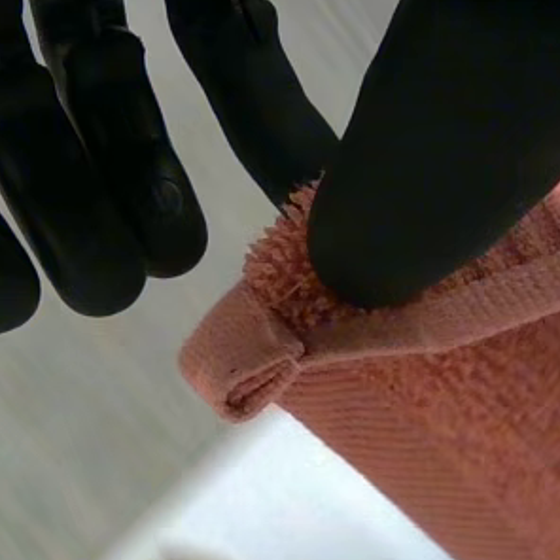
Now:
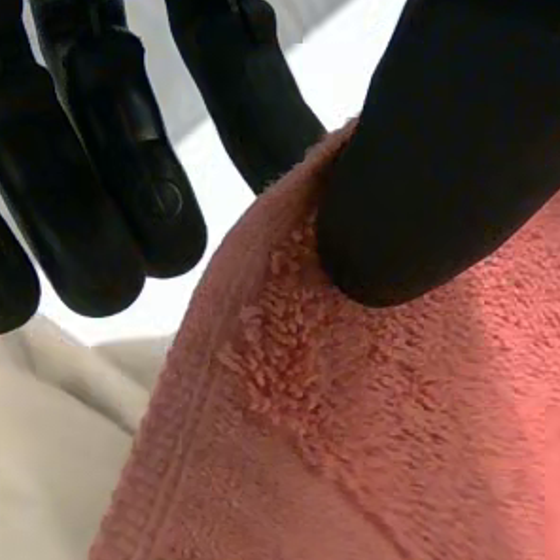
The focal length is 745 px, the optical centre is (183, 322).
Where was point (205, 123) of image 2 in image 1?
hidden
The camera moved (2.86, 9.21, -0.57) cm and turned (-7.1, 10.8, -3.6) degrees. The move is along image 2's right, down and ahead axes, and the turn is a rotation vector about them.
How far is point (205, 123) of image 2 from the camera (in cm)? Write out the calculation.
In image 1: hidden, so can't triangulate
Depth by eye ≈ 66.5 cm
